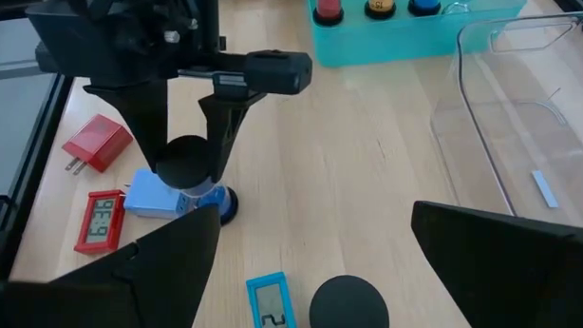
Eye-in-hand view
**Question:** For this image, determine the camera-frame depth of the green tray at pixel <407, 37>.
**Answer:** About 38.5 cm

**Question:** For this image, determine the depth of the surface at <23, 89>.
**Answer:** About 43.1 cm

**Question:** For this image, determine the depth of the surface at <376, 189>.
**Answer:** About 32.6 cm

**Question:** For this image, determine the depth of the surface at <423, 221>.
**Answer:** About 10.2 cm

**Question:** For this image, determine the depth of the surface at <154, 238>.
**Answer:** About 7.7 cm

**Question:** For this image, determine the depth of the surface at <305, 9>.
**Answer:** About 48.1 cm

